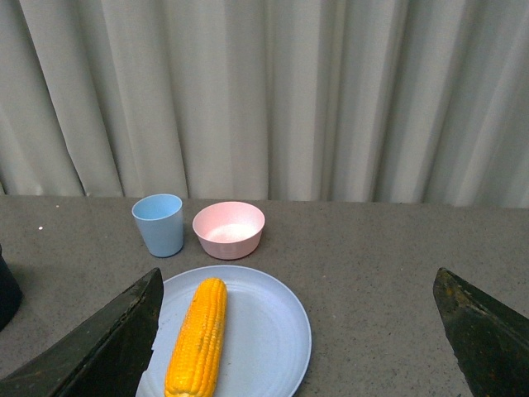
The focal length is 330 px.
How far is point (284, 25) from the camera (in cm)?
54.9
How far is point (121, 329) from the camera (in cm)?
7.5
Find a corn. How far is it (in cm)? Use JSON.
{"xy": [192, 374], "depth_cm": 31.3}
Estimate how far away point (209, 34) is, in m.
0.534
